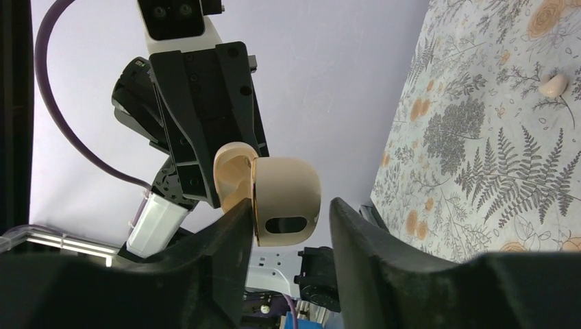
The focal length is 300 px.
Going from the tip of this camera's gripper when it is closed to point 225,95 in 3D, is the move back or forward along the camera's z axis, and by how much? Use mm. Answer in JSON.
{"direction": "forward", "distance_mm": 63}

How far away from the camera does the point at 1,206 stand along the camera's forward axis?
6.820ft

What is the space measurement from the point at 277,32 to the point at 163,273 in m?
0.721

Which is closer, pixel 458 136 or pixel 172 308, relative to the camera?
pixel 172 308

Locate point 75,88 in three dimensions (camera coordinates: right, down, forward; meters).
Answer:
(-0.544, -0.199, 0.730)

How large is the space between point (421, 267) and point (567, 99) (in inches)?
10.74

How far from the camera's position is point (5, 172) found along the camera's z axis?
207.1cm

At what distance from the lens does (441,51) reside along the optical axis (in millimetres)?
501

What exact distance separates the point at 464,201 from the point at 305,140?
45.6 cm

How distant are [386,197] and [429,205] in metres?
0.194

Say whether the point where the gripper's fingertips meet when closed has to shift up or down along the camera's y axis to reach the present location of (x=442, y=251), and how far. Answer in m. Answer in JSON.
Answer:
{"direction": "down", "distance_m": 0.085}

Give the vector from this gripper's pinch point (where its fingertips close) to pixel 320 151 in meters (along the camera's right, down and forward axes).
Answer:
(0.070, -0.061, 0.611)

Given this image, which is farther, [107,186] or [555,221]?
[107,186]

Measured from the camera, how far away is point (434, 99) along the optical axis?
486 mm

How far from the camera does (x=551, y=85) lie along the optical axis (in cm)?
24.2

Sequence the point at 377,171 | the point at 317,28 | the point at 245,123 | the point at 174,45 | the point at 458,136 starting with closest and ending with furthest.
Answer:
the point at 245,123
the point at 174,45
the point at 458,136
the point at 317,28
the point at 377,171

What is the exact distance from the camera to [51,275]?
0.033 metres

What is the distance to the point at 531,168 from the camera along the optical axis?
25.8 centimetres

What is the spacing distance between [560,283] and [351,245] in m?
0.068

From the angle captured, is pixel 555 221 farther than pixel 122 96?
No

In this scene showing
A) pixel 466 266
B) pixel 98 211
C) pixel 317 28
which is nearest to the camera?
pixel 466 266

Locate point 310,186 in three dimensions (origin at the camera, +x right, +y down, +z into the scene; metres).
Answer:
(0.007, 0.008, 0.123)

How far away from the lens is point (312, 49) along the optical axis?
2.287ft

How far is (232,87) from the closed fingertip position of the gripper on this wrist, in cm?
9.7

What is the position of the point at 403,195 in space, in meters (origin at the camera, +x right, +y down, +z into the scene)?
(0.196, 0.048, 0.527)

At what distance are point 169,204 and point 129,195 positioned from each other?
54.1 cm

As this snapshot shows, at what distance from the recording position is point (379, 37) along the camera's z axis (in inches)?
26.91
